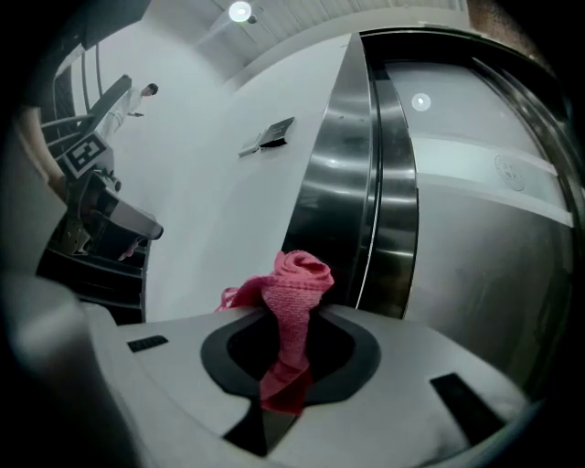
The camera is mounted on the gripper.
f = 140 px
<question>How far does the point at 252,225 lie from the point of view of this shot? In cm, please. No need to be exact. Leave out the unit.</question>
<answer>26</answer>
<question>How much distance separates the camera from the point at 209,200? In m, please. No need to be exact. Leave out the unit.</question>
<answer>0.41</answer>
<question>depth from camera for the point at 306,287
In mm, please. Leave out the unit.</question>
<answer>82</answer>
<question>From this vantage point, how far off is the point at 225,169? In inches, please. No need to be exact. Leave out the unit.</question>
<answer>17</answer>
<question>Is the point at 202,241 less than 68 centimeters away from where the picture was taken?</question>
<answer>Yes.</answer>
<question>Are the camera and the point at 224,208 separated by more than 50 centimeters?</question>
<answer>No.</answer>
